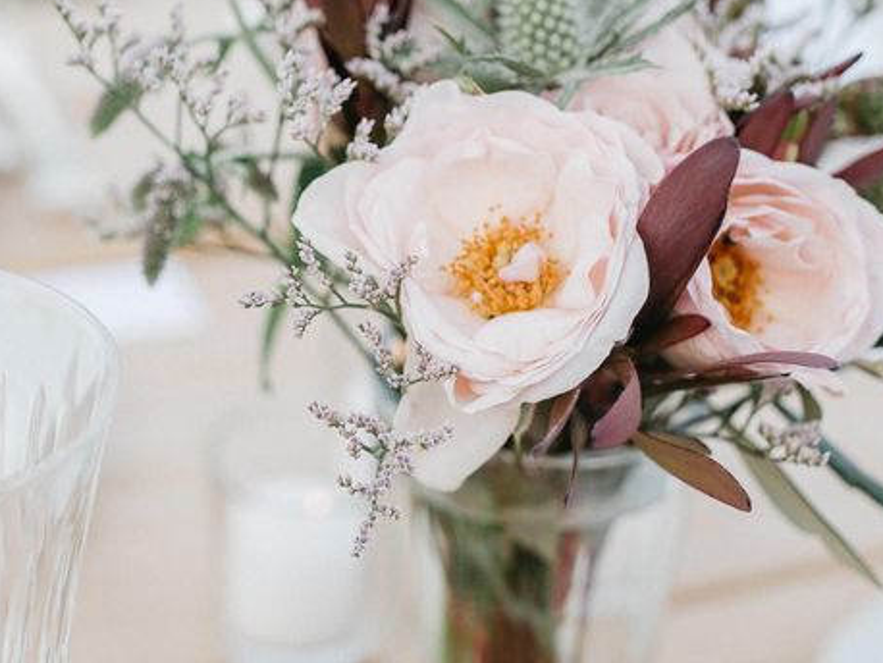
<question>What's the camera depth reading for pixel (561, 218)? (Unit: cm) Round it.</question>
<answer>52 cm.</answer>
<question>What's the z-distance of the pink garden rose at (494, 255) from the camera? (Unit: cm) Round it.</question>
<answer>52 cm.</answer>
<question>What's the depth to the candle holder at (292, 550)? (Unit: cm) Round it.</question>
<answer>67 cm.</answer>
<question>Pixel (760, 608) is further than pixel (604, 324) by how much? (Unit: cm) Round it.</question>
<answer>18 cm.</answer>
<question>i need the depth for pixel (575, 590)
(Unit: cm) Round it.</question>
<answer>59 cm.</answer>
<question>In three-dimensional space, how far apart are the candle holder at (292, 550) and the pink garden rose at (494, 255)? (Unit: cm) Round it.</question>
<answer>17 cm.</answer>
